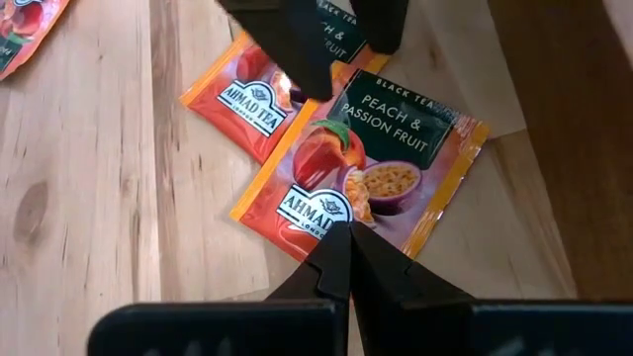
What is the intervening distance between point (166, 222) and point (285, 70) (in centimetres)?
7.5

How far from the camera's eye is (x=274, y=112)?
5.02 inches

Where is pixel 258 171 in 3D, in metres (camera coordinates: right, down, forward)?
(-0.024, -0.002, 0.124)

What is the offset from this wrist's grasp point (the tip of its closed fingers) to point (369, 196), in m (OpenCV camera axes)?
(0.006, -0.012, 0.002)

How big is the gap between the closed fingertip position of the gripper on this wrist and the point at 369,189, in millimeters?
16

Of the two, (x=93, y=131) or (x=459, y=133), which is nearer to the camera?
(x=459, y=133)

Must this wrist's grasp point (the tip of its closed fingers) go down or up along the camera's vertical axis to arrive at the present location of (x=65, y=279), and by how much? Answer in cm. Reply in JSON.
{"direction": "down", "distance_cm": 2.2}

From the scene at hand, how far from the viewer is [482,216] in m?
0.103

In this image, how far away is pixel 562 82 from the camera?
100 millimetres

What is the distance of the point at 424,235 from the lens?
10.4cm

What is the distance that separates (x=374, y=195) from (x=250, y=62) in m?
0.078

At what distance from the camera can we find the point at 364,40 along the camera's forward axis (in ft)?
0.425

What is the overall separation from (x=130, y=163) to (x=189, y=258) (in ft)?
0.172

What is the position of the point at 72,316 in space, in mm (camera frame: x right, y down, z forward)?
(-96, 54, 123)

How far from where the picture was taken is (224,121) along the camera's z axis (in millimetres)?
130

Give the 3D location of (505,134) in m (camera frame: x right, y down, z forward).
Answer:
(0.062, -0.015, 0.109)

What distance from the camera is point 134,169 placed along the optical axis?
0.448 ft

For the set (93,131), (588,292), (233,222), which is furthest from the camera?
(93,131)

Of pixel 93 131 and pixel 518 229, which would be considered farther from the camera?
pixel 93 131

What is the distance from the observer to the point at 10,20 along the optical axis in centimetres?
18.0

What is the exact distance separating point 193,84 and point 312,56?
71 mm

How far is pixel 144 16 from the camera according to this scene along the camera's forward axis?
0.531 feet

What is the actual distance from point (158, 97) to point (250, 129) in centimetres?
5.2

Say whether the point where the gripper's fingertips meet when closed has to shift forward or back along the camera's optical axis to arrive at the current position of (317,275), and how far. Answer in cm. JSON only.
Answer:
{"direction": "back", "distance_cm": 4.2}

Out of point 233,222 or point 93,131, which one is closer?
point 233,222

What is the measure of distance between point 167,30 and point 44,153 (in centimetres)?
8.3

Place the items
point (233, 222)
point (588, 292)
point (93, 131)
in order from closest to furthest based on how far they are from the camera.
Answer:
1. point (588, 292)
2. point (233, 222)
3. point (93, 131)
